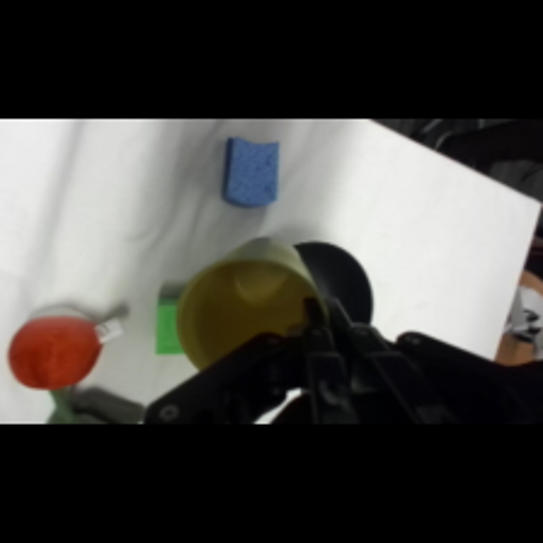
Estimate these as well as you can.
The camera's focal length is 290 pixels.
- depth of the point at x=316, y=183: 0.41 m.
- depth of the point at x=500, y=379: 0.09 m.
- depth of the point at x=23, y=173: 0.30 m.
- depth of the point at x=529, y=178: 1.74 m.
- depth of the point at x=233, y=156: 0.33 m.
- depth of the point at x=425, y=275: 0.49 m.
